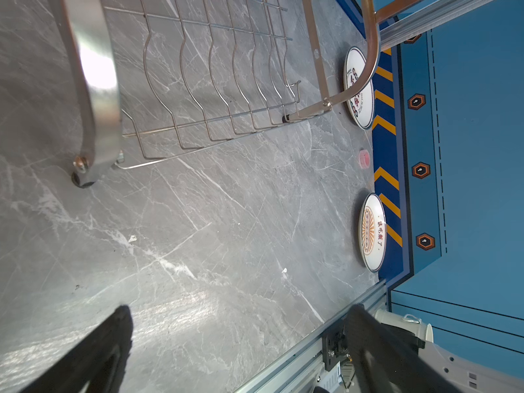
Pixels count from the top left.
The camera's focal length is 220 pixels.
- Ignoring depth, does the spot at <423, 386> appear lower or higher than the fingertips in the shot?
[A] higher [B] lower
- B
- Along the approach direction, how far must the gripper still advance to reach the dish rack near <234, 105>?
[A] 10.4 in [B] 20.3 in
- A
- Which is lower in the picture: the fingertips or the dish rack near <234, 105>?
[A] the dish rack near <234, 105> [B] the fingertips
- B
